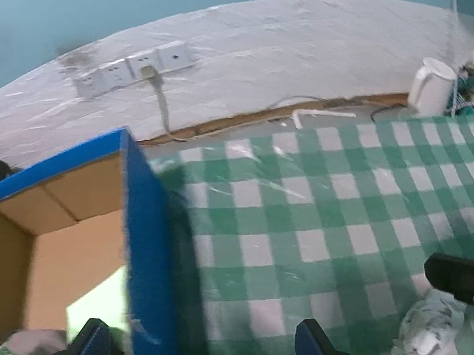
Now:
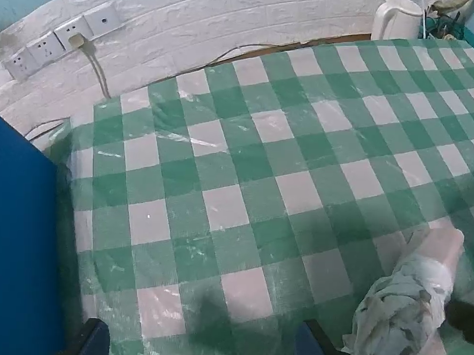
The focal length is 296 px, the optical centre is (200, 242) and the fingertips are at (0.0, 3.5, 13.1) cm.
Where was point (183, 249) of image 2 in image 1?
[283, 273]
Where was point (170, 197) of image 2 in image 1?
[272, 233]
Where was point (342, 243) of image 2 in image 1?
[390, 278]
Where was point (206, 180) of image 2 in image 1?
[298, 223]
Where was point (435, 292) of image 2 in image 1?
[454, 310]
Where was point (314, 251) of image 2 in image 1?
[372, 282]
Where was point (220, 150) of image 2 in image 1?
[308, 201]
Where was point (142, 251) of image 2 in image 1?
[252, 272]
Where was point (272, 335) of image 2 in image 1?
[343, 339]
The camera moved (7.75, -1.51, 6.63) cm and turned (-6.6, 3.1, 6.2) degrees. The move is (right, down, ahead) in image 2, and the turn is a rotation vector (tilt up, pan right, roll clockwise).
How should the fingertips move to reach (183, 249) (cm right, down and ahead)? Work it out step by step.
Match in image 1: (283, 273)
Lens distortion: small
Without the rotation = (283, 273) rotated by (6.6, -3.1, -6.2) degrees = (267, 231)
Disparity in x = 267 - 183 = 84 px
Pixels from centre = 267 - 200 = 67 px
Depth = (focal length · move right - pixels from centre · move ahead) / disparity = (296 · 7.75 - 67 · 6.63) / 84 = (2294 - 444.21) / 84 = 1849.79 / 84 = 22.0 cm
Right of the camera = (x - centre x) · depth / focal length = (183 - 200) · 22.0 / 296 = -1.3 cm
Down from the camera = (y - centre y) · depth / focal length = (249 - 242) · 22.0 / 296 = 0.5 cm
From the fingertips = (right, down, depth) - fingertips = (-1.3, 0.5, 22.0) - (0.0, 3.5, 13.1) = (-1.3, -3.0, 8.9) cm
Between the fingers? no
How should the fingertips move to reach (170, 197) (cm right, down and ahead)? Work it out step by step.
Match in image 1: (272, 233)
Lens distortion: small
Without the rotation = (272, 233) rotated by (6.6, -3.1, -6.2) degrees = (253, 192)
Disparity in x = 253 - 170 = 83 px
Pixels from centre = 253 - 200 = 53 px
Depth = (focal length · move right - pixels from centre · move ahead) / disparity = (296 · 7.75 - 53 · 6.63) / 83 = (2294 - 351.39) / 83 = 1942.61 / 83 = 23.4 cm
Right of the camera = (x - centre x) · depth / focal length = (170 - 200) · 23.4 / 296 = -2.4 cm
Down from the camera = (y - centre y) · depth / focal length = (197 - 242) · 23.4 / 296 = -3.6 cm
From the fingertips = (right, down, depth) - fingertips = (-2.4, -3.6, 23.4) - (0.0, 3.5, 13.1) = (-2.4, -7.1, 10.3) cm
Between the fingers? no
